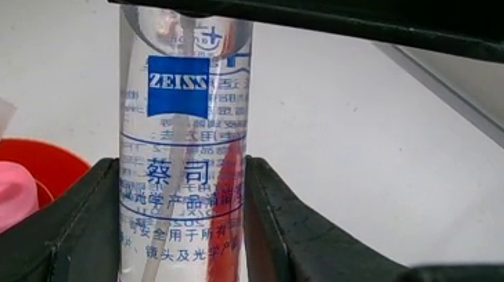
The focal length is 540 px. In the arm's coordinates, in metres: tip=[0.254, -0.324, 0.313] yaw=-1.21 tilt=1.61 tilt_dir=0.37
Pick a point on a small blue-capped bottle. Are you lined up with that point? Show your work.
Small blue-capped bottle: at (184, 67)
Spot straight below the gripper: (184, 167)
Error right in the image ≈ -0.007 m
Error up in the image ≈ -0.005 m (as if seen from straight overhead; perspective puts the point's pixel above the landing spot)
Image right, in the arm's axes = (cos(yaw), sin(yaw)) = (cos(-1.21), sin(-1.21)) = (0.353, -0.936)
Image up, in the arm's axes = (-sin(yaw), cos(yaw)) = (0.936, 0.353)
Move = error right · image right + error up · image up = -0.007 · (0.353, -0.936) + (-0.005) · (0.936, 0.353) = (-0.007, 0.005) m
New position = tip + move = (0.254, -0.324) + (-0.007, 0.005) = (0.247, -0.319) m
Distance to move = √((-0.007)² + 0.005²) = 0.009 m
Lined up (within 0.02 m)? 0.009 < 0.02, so yes
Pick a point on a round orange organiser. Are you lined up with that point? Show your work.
Round orange organiser: at (56, 169)
Spot straight below the gripper: (184, 167)
Error right in the image ≈ -0.059 m
Error up in the image ≈ 0.139 m
Image right, in the arm's axes = (cos(yaw), sin(yaw)) = (cos(-1.21), sin(-1.21)) = (0.353, -0.936)
Image up, in the arm's axes = (-sin(yaw), cos(yaw)) = (0.936, 0.353)
Move = error right · image right + error up · image up = -0.059 · (0.353, -0.936) + 0.139 · (0.936, 0.353) = (0.109, 0.104) m
New position = tip + move = (0.254, -0.324) + (0.109, 0.104) = (0.363, -0.220) m
Distance to move = √(0.109² + 0.104²) = 0.151 m
Lined up (within 0.02 m)? 0.151 ≥ 0.02, so no
